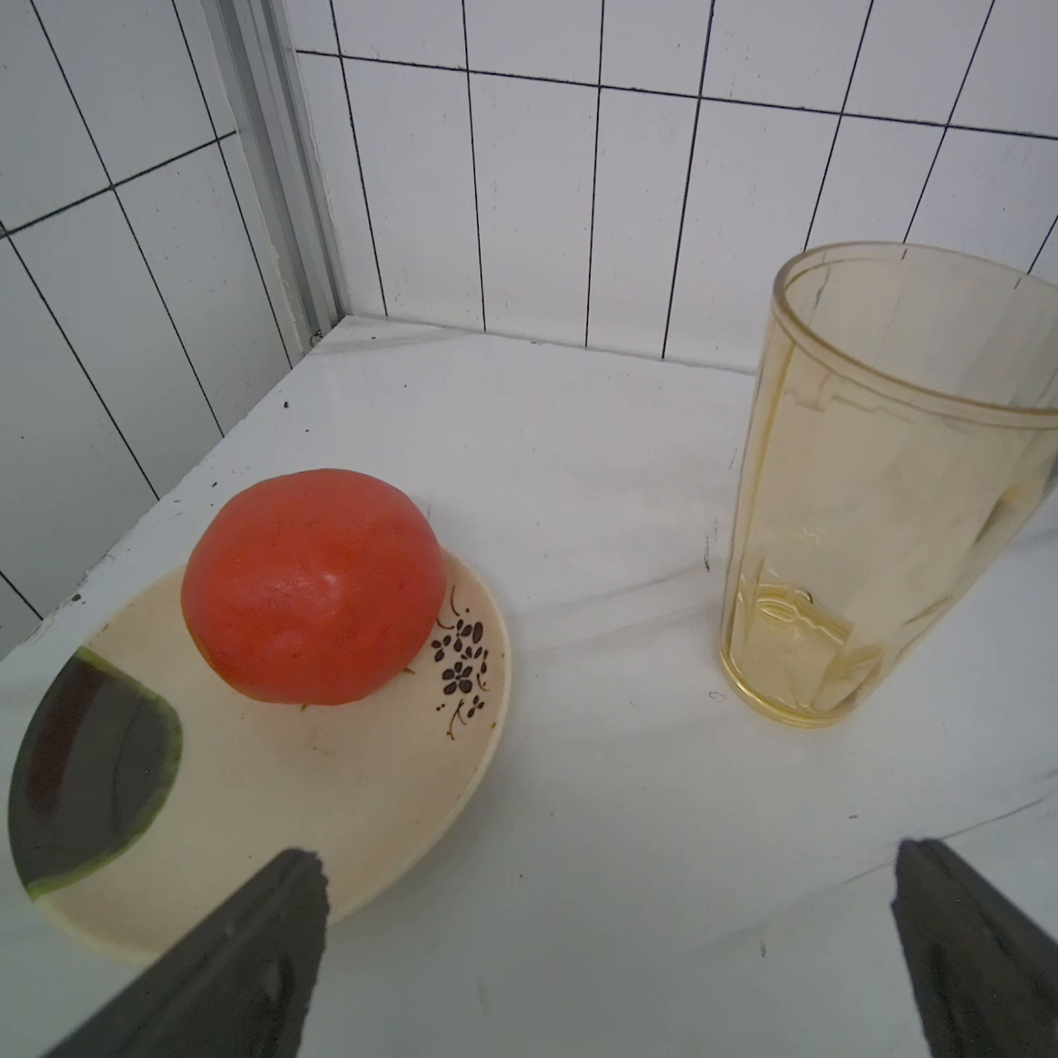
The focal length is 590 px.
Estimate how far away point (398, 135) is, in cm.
36.8
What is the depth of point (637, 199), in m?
0.363
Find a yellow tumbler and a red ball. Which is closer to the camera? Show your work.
Yellow tumbler: pixel (922, 475), depth: about 12.8 cm
Red ball: pixel (315, 585), depth: about 17.0 cm
Comparison: 12.8 < 17.0
Closer: yellow tumbler
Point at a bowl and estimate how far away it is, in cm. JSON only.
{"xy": [356, 824], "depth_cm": 18.1}
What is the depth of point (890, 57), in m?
0.301
